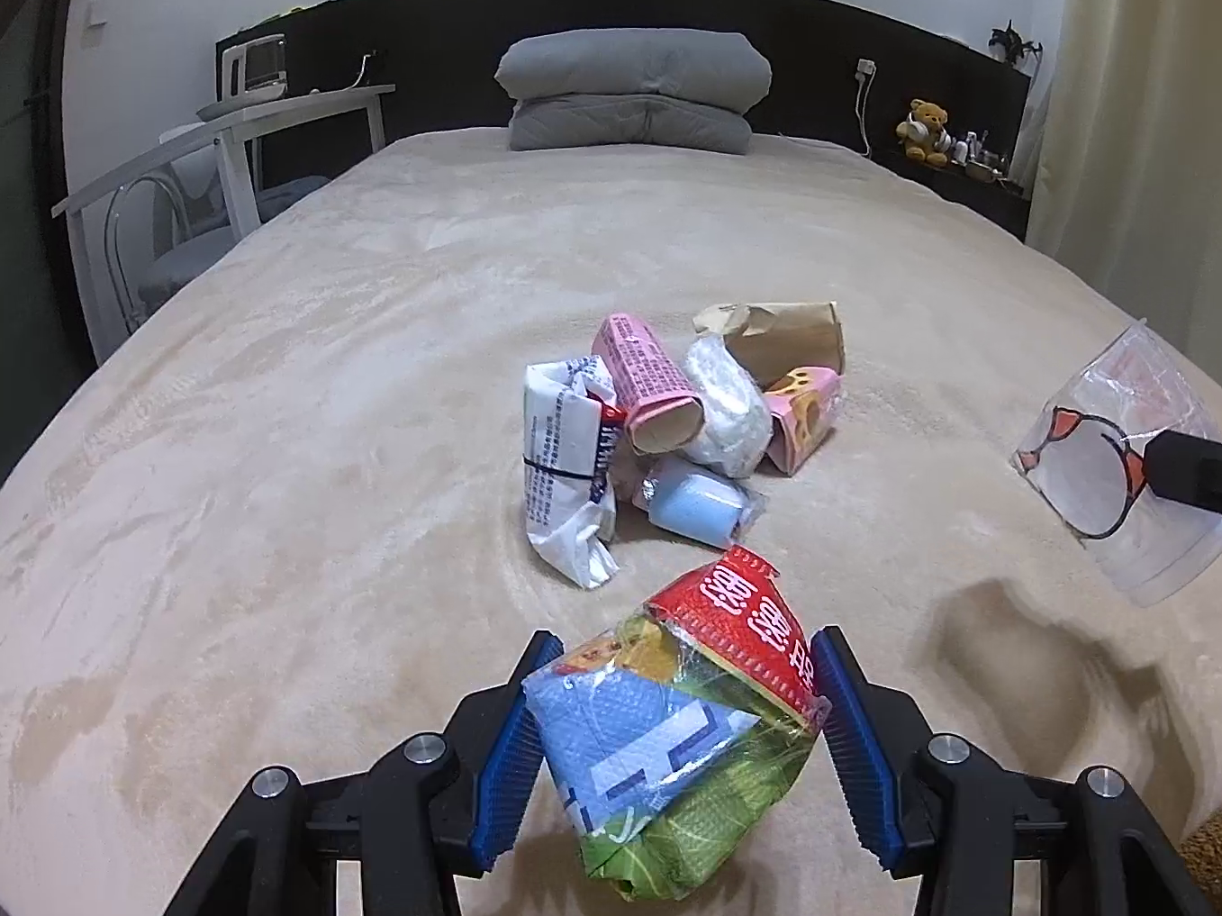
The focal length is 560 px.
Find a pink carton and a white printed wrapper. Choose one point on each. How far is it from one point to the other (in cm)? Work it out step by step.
Pink carton: pixel (655, 394), depth ≈ 20.8 cm
White printed wrapper: pixel (570, 431), depth ≈ 19.9 cm
Offset across the image ≈ 3.4 cm
Depth offset = 20.8 - 19.9 = 0.9 cm
Total distance = sqrt(offset across the image^2 + depth offset^2) = sqrt(3.4^2 + 0.9^2) = 3.5 cm
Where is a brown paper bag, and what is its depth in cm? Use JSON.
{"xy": [770, 338], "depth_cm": 31.3}
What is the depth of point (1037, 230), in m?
1.554
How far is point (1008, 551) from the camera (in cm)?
25.1
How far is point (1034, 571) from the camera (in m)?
0.243
